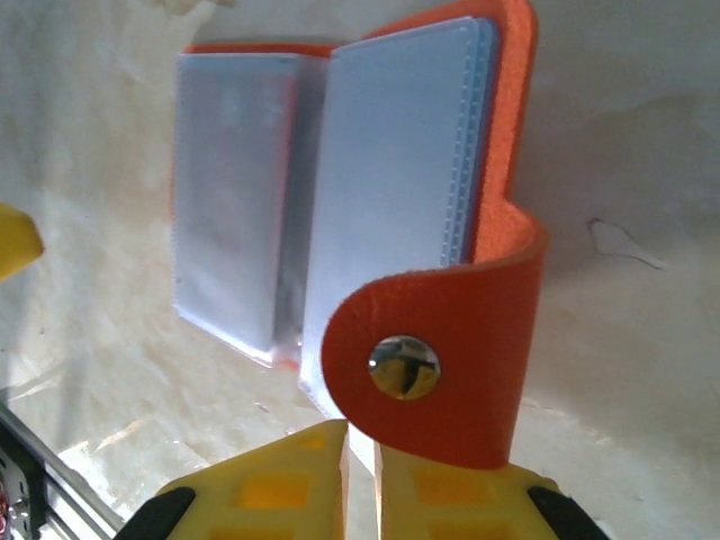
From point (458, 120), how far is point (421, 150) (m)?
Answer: 0.011
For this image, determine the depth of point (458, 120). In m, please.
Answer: 0.074
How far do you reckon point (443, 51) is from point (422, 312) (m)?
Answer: 0.045
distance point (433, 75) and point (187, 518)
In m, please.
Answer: 0.078
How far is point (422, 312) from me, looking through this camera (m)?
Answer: 0.059
